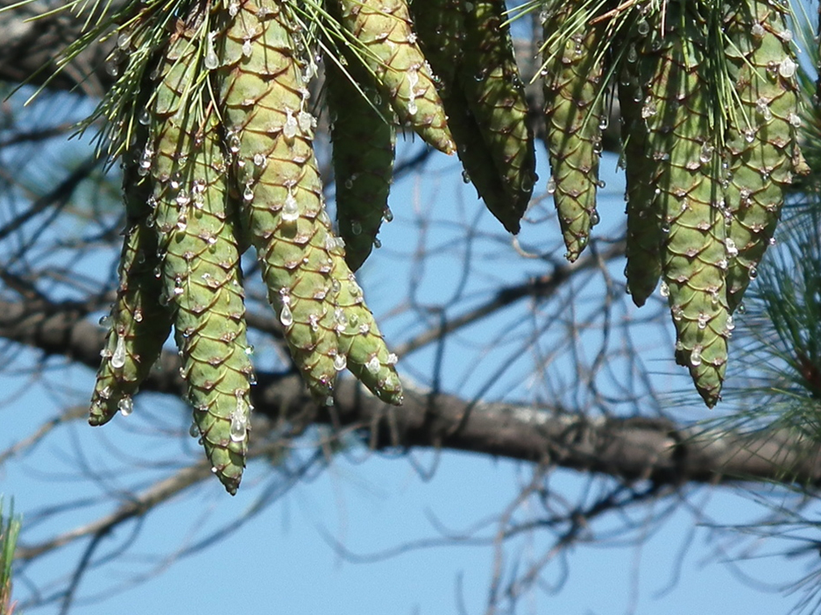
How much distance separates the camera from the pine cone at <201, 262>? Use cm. 69.4 centimeters
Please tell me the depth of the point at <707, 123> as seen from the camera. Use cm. 73.3 centimeters
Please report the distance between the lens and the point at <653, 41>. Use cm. 74.4 centimeters
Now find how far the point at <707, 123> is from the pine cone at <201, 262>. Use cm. 18.8 centimeters
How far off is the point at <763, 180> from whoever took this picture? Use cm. 74.3 centimeters
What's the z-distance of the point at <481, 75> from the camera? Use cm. 78.9 centimeters
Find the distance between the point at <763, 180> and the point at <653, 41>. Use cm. 6.5 centimeters
